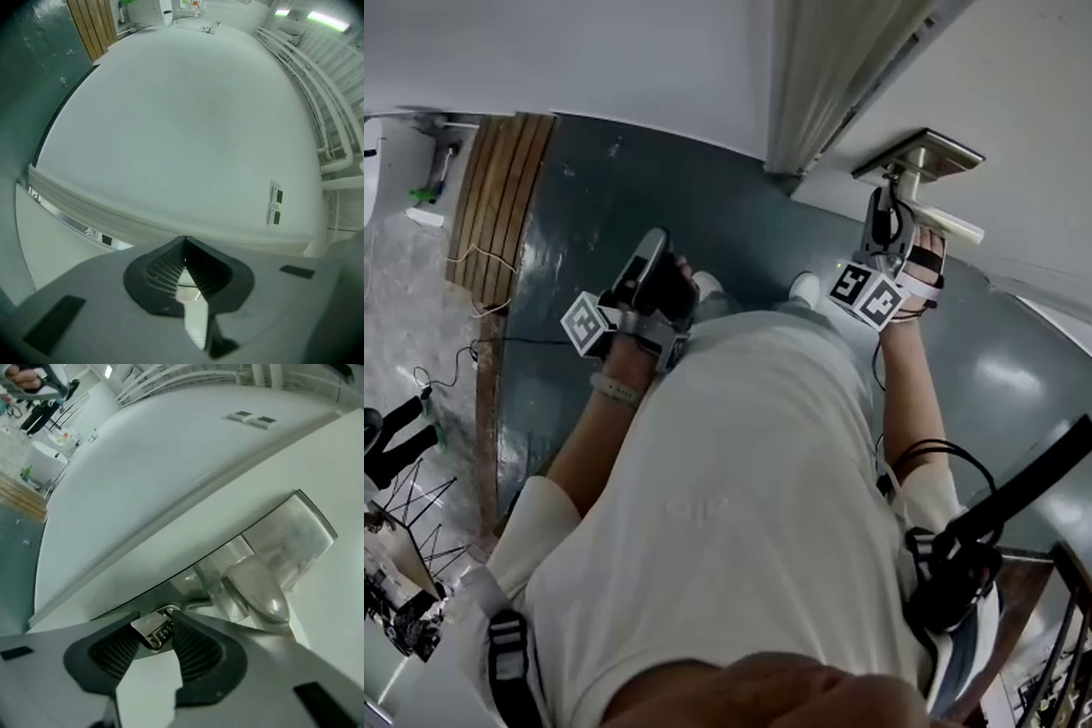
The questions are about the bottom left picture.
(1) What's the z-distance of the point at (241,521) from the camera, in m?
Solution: 0.154 meters
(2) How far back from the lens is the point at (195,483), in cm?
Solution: 37.7 centimeters
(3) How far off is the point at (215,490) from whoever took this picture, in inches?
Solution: 7.0 inches
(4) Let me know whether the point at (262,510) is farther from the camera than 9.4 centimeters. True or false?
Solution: true
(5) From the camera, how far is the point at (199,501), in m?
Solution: 0.180 meters
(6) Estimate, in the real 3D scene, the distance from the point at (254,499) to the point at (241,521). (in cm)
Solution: 3.8 centimeters
